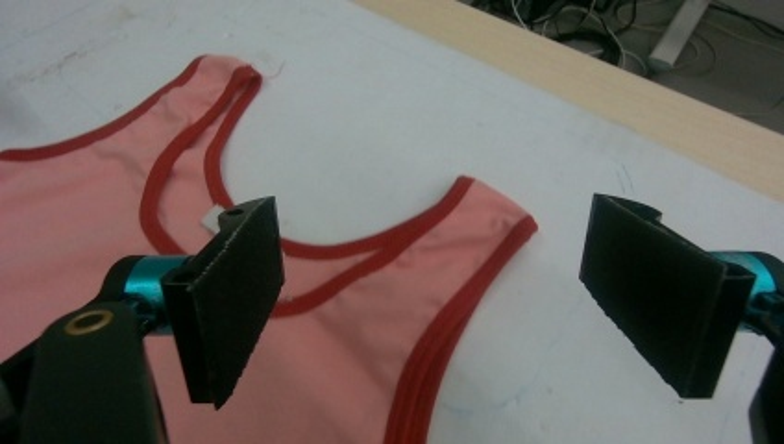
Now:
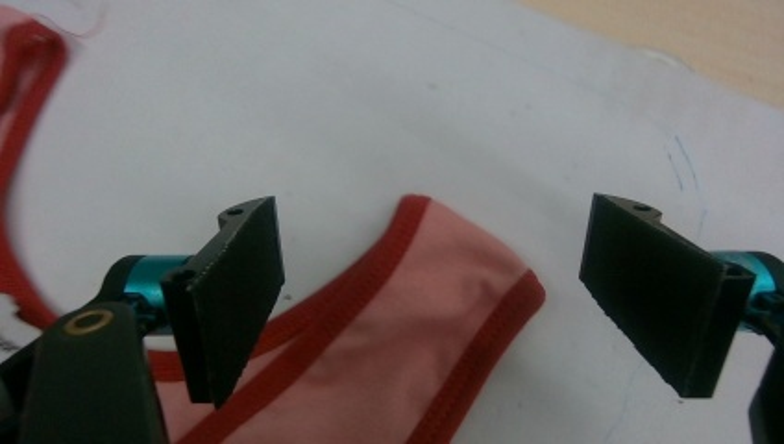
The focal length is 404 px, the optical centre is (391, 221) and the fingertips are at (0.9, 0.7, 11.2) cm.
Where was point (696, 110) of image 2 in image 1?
[636, 152]
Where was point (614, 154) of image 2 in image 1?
[586, 171]
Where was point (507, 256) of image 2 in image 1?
[518, 210]
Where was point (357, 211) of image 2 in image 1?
[429, 182]
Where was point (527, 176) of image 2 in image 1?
[533, 176]
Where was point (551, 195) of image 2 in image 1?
[547, 186]
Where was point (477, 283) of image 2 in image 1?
[500, 220]
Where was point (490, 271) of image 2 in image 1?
[508, 215]
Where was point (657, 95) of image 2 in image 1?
[613, 143]
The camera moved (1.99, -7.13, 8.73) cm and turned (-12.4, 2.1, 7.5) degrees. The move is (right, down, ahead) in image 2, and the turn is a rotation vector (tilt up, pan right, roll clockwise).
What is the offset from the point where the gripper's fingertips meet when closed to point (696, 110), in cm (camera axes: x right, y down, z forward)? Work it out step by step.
Same point in image 1: (636, 152)
Lens distortion: small
Without the rotation = (636, 152) rotated by (12.4, -2.1, -7.5) degrees = (615, 27)
Shift in y = 27 − 110 = -83 px
Pixels from centre = 27 − 221 = -194 px
Depth = (focal length × move down − pixels from centre × move ahead) ÷ shift = (404 × (-7.13) − (-194) × 8.73) ÷ (-83) = (-2880.52 − (-1693.62)) ÷ (-83) = -1186.9 ÷ (-83) = 14.3 cm
Right of the camera = (x − centre x) × depth ÷ focal length = (696 − 391) × 14.3 ÷ 404 = 10.8 cm
Down from the camera = (y − centre y) × depth ÷ focal length = (110 − 221) × 14.3 ÷ 404 = -3.9 cm
Offset = (right, down, depth) − fingertips = (10.8, -3.9, 14.3) − (0.9, 0.7, 11.2) = (9.9, -4.6, 3.1) cm
Would closing now pinch that exact spot? no
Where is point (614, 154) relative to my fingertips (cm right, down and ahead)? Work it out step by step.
Same point in image 1: (586, 171)
Lens distortion: small
Without the rotation = (586, 171) rotated by (12.4, -2.1, -7.5) degrees = (565, 54)
Shift in y = 54 − 154 = -100 px
Pixels from centre = 54 − 221 = -167 px
Depth = (focal length × move down − pixels from centre × move ahead) ÷ shift = (404 × (-7.13) − (-167) × 8.73) ÷ (-100) = (-2880.52 − (-1457.91)) ÷ (-100) = -1422.61 ÷ (-100) = 14.2 cm
Right of the camera = (x − centre x) × depth ÷ focal length = (614 − 391) × 14.2 ÷ 404 = 7.8 cm
Down from the camera = (y − centre y) × depth ÷ focal length = (154 − 221) × 14.2 ÷ 404 = -2.4 cm
Offset = (right, down, depth) − fingertips = (7.8, -2.4, 14.2) − (0.9, 0.7, 11.2) = (6.9, -3.1, 3.0) cm
Would closing now pinch that exact spot? no
